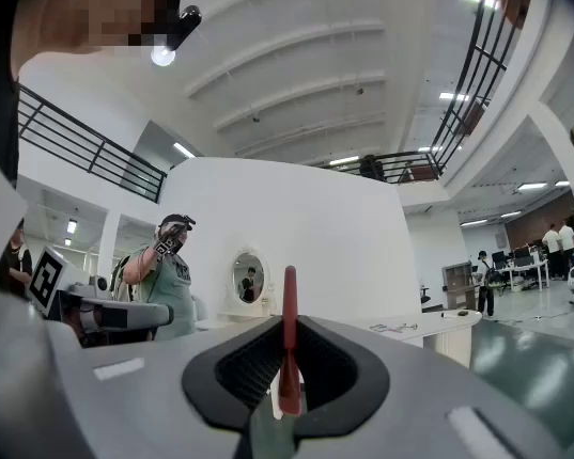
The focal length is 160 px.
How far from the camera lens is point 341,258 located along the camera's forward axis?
1466 mm

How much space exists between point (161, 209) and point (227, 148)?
12.335ft

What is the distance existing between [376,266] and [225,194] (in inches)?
83.12

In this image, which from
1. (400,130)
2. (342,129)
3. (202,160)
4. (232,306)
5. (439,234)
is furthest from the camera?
(342,129)

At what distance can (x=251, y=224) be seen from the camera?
1925mm

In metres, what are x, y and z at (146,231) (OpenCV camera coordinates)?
(-3.029, -0.018, 2.883)

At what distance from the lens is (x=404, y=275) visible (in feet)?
3.994

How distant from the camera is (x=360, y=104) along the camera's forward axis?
4143mm

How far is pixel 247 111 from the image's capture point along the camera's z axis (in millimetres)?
4354

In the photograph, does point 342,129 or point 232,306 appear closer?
point 232,306

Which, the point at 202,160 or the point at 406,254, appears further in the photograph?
the point at 202,160

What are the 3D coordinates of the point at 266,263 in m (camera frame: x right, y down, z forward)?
(-0.222, 0.363, 1.711)

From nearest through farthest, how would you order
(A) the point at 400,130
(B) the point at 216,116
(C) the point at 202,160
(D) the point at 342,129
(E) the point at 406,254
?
(E) the point at 406,254, (C) the point at 202,160, (A) the point at 400,130, (B) the point at 216,116, (D) the point at 342,129

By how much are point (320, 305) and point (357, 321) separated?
37.5cm

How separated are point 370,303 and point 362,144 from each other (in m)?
6.383

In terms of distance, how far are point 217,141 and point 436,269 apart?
7752mm

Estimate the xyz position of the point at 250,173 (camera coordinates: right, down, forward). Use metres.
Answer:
(-0.505, -0.784, 2.178)

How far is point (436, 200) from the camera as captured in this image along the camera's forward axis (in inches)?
96.66

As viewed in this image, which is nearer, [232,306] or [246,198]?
[232,306]

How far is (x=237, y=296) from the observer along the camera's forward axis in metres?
1.715

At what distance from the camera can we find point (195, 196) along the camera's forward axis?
8.193 ft

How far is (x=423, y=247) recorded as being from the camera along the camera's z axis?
3.454 meters

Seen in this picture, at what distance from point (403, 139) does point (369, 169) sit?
7.128 ft
